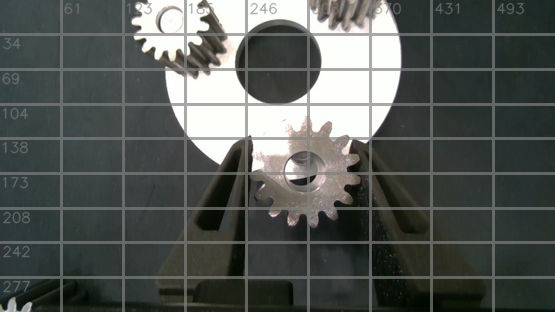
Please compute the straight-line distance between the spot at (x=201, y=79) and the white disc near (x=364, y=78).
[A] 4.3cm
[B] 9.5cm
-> B
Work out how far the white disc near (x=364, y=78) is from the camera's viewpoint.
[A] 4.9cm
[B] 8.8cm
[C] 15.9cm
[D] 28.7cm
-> C
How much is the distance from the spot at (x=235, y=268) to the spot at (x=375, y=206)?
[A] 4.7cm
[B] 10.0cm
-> A
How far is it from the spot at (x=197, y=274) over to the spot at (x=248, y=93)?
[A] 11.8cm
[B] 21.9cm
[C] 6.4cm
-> A
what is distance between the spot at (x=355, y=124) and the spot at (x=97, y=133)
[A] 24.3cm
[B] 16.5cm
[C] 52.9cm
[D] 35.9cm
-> B
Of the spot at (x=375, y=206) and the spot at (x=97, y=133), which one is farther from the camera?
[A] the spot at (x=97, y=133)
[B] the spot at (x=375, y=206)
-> A
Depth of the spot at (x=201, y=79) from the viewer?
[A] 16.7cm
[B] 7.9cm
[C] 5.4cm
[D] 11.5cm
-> A
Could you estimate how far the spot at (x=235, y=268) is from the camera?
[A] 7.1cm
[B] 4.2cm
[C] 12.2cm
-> A
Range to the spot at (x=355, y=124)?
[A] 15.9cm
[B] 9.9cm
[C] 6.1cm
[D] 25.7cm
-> A
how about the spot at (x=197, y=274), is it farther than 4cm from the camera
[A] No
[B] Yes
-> B
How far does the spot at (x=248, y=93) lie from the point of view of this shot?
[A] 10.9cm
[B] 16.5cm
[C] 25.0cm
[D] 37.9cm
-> B
